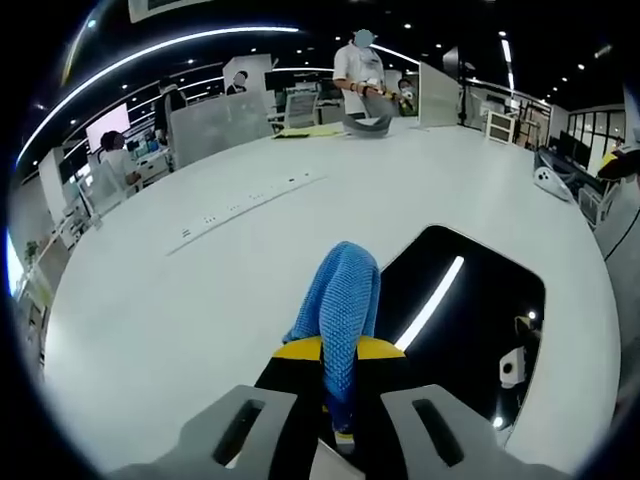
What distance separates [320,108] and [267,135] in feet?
12.69

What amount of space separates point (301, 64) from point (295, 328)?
20.192 ft

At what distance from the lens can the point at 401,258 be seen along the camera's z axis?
185 mm

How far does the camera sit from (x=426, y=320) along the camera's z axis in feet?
0.44

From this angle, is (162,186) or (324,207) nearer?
(324,207)

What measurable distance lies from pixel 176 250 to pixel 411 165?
0.45 meters

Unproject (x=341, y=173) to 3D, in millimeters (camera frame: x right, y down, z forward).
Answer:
(17, -130, 371)

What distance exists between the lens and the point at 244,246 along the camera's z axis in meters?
0.22

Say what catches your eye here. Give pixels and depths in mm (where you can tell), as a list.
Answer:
- flat rectangular mirror (470, 320)
- large white table (180, 300): 163 mm
- inset power strip (250, 200): 310 mm
- person (362, 75): 1110 mm
- blue knitted cleaning cloth (340, 305): 107 mm

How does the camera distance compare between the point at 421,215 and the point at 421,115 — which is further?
the point at 421,115

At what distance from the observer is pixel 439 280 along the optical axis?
6.34 inches

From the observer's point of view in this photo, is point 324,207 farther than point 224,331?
Yes

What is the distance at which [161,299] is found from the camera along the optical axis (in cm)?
16.2

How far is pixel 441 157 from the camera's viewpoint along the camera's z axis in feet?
1.50

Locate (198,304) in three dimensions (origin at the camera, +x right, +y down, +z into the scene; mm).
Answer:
(-123, 55, 160)

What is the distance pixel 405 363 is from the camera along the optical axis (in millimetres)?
72

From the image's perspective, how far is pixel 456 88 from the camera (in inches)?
39.45

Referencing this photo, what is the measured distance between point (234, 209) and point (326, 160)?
239mm
